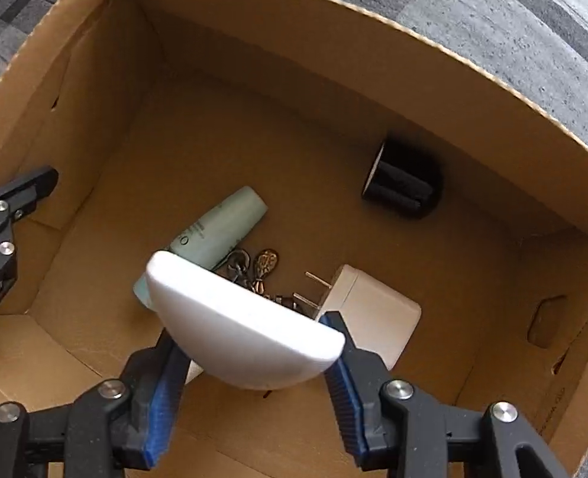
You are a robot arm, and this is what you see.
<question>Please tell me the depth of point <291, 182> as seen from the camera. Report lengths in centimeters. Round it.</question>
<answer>22</answer>
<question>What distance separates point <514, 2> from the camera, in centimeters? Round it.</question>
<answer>25</answer>
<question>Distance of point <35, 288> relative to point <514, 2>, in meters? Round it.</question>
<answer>0.48</answer>
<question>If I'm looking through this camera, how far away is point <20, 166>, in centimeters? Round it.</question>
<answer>15</answer>
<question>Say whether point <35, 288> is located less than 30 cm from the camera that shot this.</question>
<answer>Yep</answer>
